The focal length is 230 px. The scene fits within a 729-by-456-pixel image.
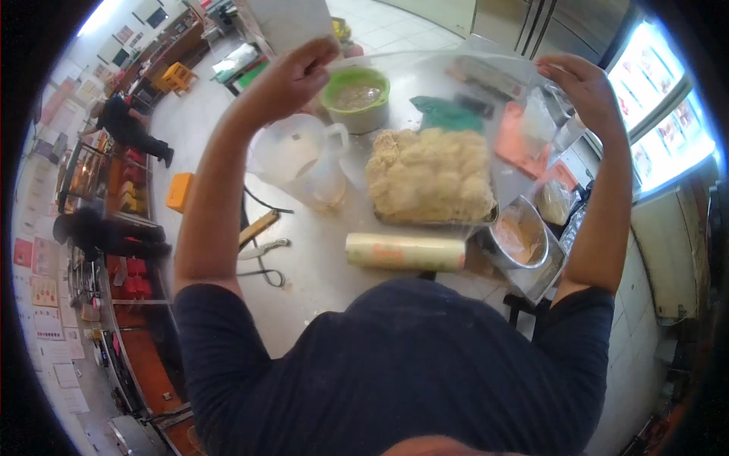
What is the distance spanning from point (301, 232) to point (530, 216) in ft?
3.098

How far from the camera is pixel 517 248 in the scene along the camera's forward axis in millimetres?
864

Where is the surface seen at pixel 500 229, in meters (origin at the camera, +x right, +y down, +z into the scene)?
(0.586, -0.047, 0.923)

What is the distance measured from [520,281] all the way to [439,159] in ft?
2.433

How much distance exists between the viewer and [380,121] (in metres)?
0.759

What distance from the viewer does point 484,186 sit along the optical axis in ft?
1.810

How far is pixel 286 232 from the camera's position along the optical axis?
74.2 centimetres

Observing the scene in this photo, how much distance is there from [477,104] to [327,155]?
639 mm

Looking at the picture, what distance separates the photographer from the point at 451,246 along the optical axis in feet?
1.893

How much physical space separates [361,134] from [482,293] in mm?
1177

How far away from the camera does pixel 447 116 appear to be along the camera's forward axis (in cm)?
72.2

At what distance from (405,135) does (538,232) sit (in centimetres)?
71.9

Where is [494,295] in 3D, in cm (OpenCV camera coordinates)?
(78.2, 34.3, 127.5)

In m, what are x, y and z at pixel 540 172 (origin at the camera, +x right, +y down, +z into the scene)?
(0.636, -0.249, 0.669)

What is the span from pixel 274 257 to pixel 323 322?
478mm

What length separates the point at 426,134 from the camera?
612mm

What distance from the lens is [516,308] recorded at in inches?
45.39

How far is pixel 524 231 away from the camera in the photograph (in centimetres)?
85.5
